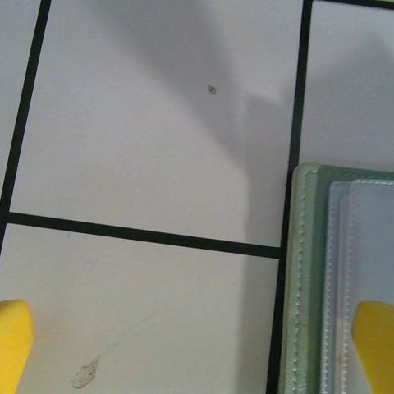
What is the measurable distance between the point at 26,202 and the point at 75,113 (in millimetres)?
37

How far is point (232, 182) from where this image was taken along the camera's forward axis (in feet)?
0.381

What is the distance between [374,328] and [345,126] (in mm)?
70

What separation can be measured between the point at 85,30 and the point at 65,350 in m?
0.115

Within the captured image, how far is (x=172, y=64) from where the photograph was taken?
12.1 cm

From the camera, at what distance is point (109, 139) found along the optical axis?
0.116 meters

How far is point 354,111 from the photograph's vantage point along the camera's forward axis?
12.2 centimetres

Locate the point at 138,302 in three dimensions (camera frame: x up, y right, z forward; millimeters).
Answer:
(-36, -20, 110)

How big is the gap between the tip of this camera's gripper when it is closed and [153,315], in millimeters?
22

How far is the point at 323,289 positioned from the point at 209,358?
0.149ft

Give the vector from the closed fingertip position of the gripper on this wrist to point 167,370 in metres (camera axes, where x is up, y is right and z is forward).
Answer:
(-0.023, -0.008, 0.014)

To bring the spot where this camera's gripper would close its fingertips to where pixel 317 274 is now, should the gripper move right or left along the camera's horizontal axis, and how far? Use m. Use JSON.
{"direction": "right", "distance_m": 0.043}

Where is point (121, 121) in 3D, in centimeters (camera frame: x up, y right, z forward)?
(2.8, -2.7, 11.7)

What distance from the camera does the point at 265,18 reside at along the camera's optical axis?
125mm

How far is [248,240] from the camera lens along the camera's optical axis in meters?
0.114

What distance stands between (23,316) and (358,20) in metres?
0.155

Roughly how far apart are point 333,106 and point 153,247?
0.084 meters

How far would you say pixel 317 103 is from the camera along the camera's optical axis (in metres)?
0.121

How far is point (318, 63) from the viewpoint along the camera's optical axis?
0.123 metres

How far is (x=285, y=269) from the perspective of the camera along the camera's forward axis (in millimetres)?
114

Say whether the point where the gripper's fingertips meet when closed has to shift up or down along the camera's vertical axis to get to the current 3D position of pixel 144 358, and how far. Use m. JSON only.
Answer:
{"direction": "down", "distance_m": 0.020}

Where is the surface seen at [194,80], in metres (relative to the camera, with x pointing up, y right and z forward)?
(0.043, -0.001, 0.120)
